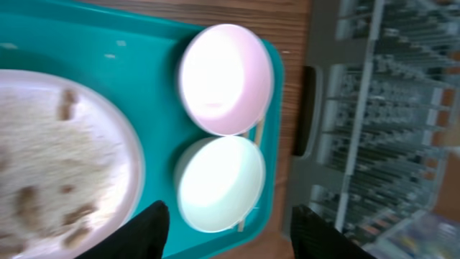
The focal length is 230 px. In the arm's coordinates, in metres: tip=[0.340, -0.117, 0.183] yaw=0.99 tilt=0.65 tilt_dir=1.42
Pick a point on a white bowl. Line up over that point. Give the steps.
White bowl: at (219, 175)
Where the gripper would land: (133, 135)
Error right in the picture ≈ 0.113 m
Error up in the picture ≈ -0.075 m
Picture right, in the arm's axes = (cos(yaw), sin(yaw)) = (cos(0.99), sin(0.99)) = (0.549, 0.836)
Picture up, in the arm's axes = (-sin(yaw), cos(yaw)) = (-0.836, 0.549)
Move = error right × picture right + error up × picture up = 0.113 × (0.549, 0.836) + (-0.075) × (-0.836, 0.549) = (0.125, 0.053) m
Target = tip + move = (0.340, -0.117) + (0.125, 0.053) = (0.465, -0.064) m
Distance to move = √(0.125² + 0.053²) = 0.136 m
Lined up before moving (within 0.02 m)? 0.136 ≥ 0.02, so no
